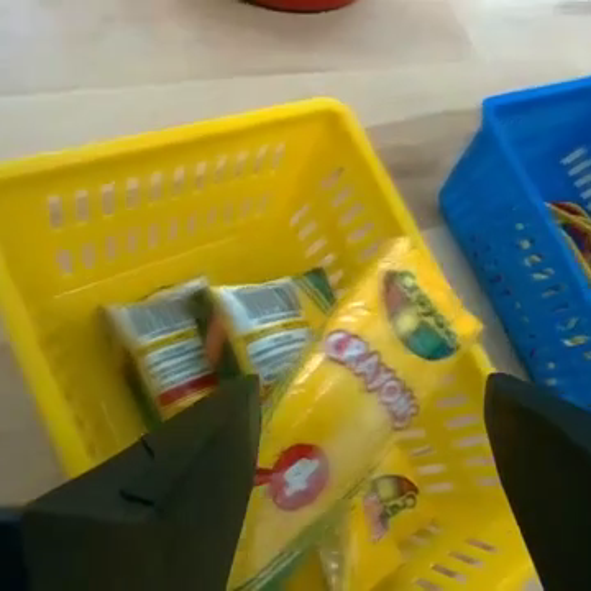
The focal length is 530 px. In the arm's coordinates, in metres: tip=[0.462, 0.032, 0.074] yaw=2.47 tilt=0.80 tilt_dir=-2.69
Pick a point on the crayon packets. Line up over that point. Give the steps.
Crayon packets: pixel (358, 386)
Where the gripper would land: (348, 403)
Error right in the picture ~ 0.002 m
Error up in the picture ~ 0.004 m
Picture right, in the arm's axes = (cos(yaw), sin(yaw)) = (cos(2.47), sin(2.47)) = (-0.783, 0.622)
Picture up, in the arm's axes = (-sin(yaw), cos(yaw)) = (-0.622, -0.783)
Move = error right * picture right + error up * picture up = 0.002 * (-0.783, 0.622) + 0.004 * (-0.622, -0.783) = (-0.004, -0.002) m
Target = tip + move = (0.462, 0.032) + (-0.004, -0.002) = (0.458, 0.030) m
Distance to move = sqrt((-0.004)**2 + (-0.002)**2) = 0.004 m
Lined up already (within 0.02 m)? 0.004 < 0.02, so yes
